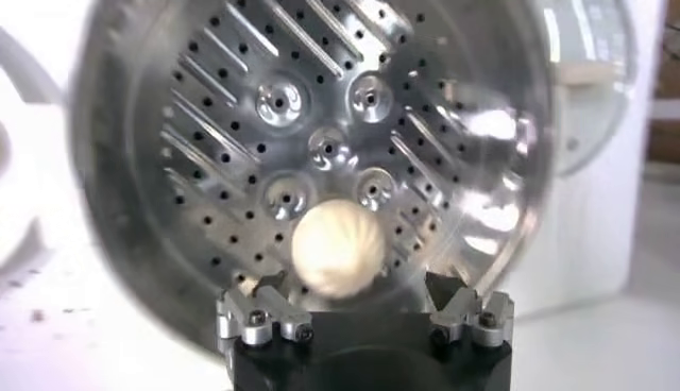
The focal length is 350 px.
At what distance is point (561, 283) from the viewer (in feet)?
1.93

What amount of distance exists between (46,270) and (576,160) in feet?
2.48

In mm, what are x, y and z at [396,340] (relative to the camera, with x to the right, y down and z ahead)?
(22, 61, 147)

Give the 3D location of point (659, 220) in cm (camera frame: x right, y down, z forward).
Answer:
(66.0, 4.9, 72.2)

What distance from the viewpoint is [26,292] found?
0.40 metres

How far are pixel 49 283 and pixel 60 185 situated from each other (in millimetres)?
118

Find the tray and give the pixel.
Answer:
[320,128]

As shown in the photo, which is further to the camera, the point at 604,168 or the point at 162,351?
the point at 604,168

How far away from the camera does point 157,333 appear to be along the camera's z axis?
44.4cm

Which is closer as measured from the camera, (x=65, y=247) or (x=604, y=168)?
(x=65, y=247)

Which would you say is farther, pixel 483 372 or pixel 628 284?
pixel 628 284

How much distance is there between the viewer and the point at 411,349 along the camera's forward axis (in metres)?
0.14

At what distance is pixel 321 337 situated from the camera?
14.9cm

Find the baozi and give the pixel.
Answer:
(339, 249)

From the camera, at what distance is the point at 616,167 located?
0.59 meters

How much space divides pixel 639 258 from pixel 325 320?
0.70 meters

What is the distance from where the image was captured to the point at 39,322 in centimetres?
40.6

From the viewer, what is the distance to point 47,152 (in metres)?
0.37

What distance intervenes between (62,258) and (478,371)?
1.508 ft
